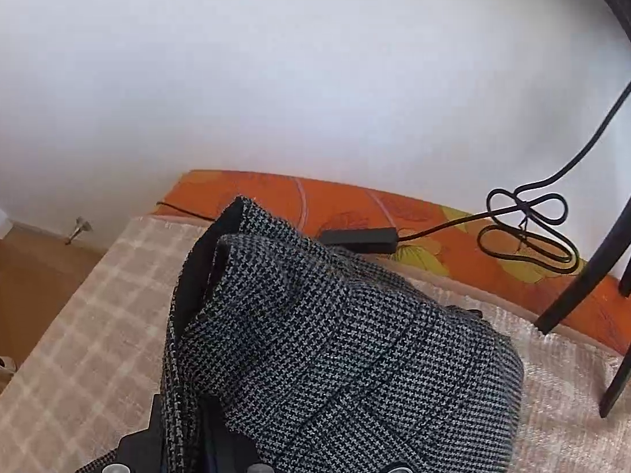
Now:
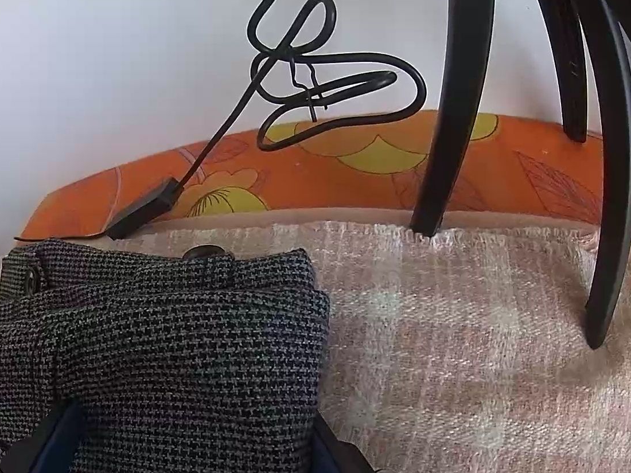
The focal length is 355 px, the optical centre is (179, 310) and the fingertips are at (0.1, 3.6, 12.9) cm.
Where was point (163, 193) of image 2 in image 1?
[394, 241]
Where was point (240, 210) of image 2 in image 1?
[431, 270]
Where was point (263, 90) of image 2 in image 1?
[495, 216]
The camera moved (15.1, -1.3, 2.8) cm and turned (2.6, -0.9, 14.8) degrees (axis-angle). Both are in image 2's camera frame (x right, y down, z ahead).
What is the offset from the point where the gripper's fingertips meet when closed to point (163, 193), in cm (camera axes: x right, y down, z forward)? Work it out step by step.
Same point in image 1: (394, 241)
Lens distortion: too large to triangulate
Depth by eye ≈ 20.0 cm
Right of the camera ≈ -0.9 cm
Down from the camera ≈ -6.9 cm
From the fingertips = (right, down, depth) - fingertips = (-0.9, -6.9, 20.0) - (0.1, 3.6, 12.9) = (-1.0, -10.5, 7.1) cm
Is that point where the fingertips would close? no
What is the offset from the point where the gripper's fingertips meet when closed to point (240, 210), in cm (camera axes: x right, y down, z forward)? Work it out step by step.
Same point in image 1: (431, 270)
Lens distortion: too large to triangulate
Depth by eye ≈ 19.4 cm
Right of the camera ≈ 3.4 cm
Down from the camera ≈ -5.7 cm
From the fingertips = (right, down, depth) - fingertips = (3.4, -5.7, 19.4) - (0.1, 3.6, 12.9) = (3.3, -9.3, 6.5) cm
Is that point where the fingertips would close? no
